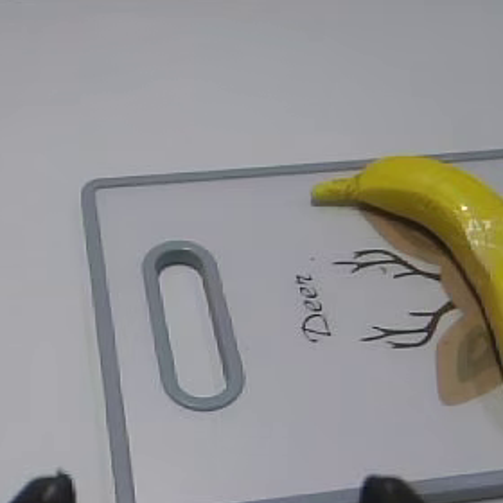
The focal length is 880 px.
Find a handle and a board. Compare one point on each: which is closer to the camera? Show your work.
Handle: pixel (171, 254), depth ≈ 47.6 cm
Board: pixel (356, 370), depth ≈ 42.7 cm
Comparison: 42.7 < 47.6
Answer: board
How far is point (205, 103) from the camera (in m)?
0.572
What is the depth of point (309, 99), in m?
0.576
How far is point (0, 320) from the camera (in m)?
0.446
